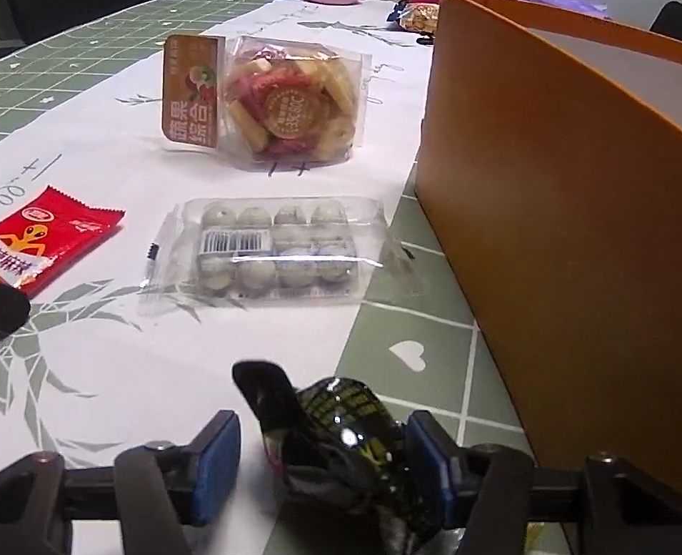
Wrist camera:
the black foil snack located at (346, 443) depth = 11.9cm
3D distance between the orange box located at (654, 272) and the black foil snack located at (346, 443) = 8.3cm
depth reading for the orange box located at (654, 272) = 11.0cm
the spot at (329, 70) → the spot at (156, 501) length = 26.4cm
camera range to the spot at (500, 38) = 18.0cm
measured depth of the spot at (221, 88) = 29.5cm
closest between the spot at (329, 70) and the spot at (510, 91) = the spot at (510, 91)
